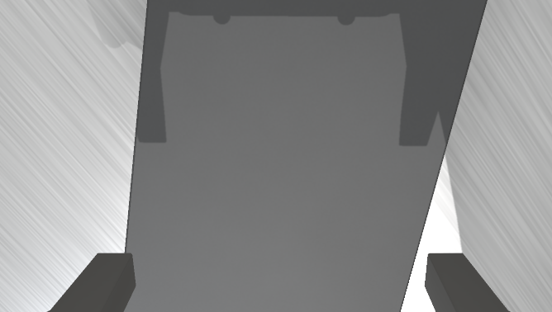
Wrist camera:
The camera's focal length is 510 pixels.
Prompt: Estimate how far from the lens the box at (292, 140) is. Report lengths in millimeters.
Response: Roughly 159 mm

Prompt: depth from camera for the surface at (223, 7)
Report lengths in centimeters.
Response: Roughly 14.8 cm

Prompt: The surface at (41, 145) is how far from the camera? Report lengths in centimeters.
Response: Roughly 18.8 cm

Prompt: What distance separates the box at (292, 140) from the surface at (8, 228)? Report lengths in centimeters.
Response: Roughly 12.0 cm

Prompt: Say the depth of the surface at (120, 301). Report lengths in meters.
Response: Roughly 0.115 m

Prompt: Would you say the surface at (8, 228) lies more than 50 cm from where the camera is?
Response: No

